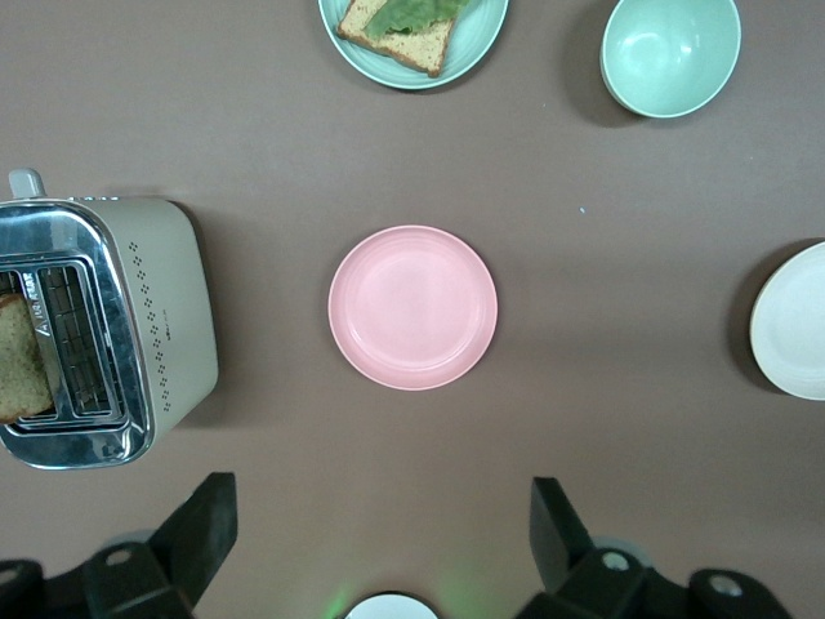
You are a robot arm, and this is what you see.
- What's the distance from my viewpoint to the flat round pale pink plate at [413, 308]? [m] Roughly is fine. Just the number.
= 0.61
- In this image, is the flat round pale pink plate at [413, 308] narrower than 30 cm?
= yep
